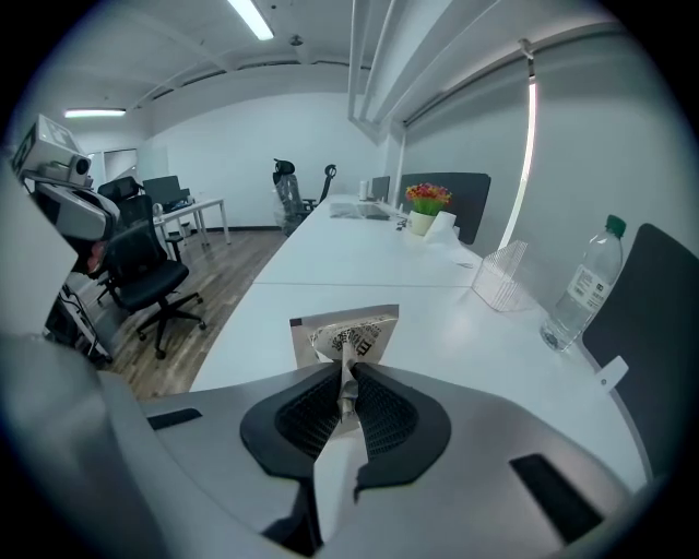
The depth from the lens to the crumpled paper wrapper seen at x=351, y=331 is 0.11 metres.
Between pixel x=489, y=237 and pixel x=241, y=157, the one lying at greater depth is pixel x=241, y=157.
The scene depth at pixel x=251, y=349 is 0.15 metres.
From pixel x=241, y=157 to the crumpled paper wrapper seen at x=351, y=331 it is 3.58 metres.
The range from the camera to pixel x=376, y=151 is 2.34 metres.
